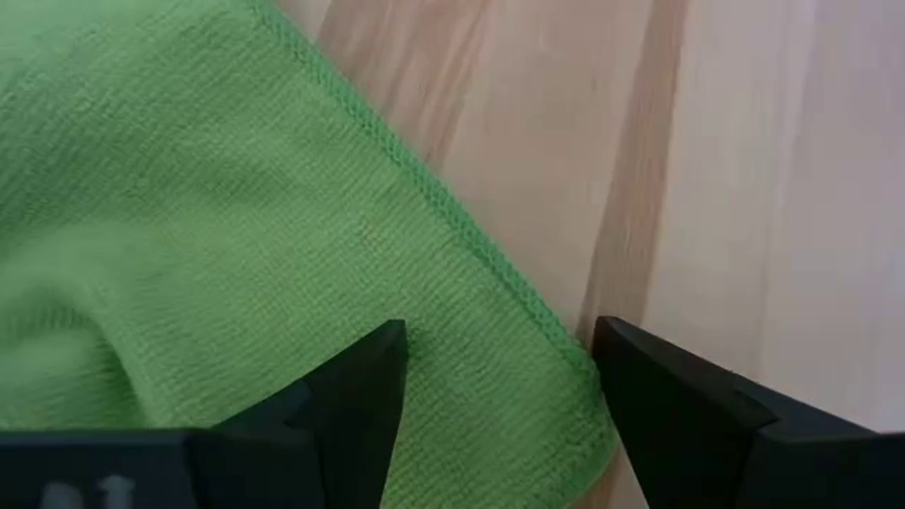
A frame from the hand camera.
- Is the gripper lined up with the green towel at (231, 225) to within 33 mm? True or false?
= False.
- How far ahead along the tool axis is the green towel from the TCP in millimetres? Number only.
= 11
